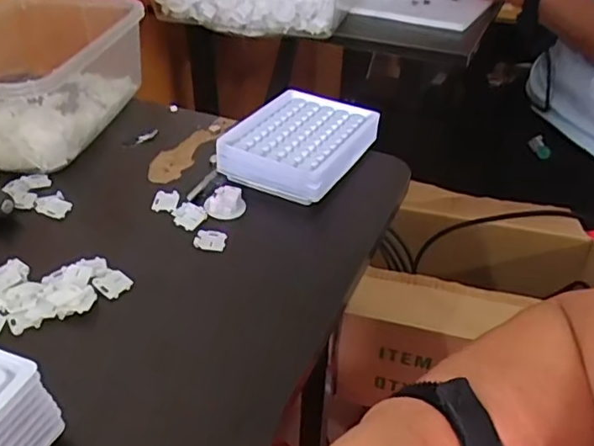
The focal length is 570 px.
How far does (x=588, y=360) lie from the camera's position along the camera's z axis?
0.304m

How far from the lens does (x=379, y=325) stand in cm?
59.9

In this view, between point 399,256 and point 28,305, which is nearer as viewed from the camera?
point 28,305

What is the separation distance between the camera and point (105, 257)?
1.345 ft

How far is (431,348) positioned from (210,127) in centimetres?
31.9

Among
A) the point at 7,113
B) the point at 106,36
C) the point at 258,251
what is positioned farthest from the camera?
the point at 106,36

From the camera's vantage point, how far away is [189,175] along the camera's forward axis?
50.4cm

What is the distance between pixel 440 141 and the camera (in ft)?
3.406

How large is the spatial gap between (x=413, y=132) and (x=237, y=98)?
451mm

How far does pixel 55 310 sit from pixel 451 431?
25.2 centimetres

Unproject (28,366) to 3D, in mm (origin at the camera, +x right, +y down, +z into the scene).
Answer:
(-129, 69, 272)

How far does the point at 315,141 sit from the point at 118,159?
0.596 feet

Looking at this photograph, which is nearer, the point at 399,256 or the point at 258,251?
the point at 258,251

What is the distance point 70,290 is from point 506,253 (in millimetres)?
566

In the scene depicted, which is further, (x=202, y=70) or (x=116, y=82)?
(x=202, y=70)

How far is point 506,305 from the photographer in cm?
63.3

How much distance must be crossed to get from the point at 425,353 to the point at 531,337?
0.968ft

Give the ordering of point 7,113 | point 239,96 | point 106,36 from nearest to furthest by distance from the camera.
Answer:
point 7,113, point 106,36, point 239,96

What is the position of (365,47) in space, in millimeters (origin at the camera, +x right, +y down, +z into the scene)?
(94, -240, 789)

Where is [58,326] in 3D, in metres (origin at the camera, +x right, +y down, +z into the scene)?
(-0.153, 0.066, 0.363)

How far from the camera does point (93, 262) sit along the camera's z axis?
402mm

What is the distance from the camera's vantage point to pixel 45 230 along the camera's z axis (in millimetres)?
445

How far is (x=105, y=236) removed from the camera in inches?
16.81
